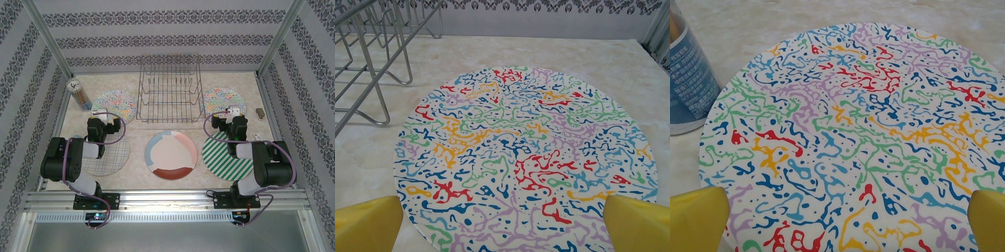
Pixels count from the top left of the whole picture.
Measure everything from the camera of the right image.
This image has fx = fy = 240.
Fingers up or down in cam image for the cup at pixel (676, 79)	Up.
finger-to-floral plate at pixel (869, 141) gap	9.1cm.
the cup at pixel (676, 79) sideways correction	Left by 11.9cm.
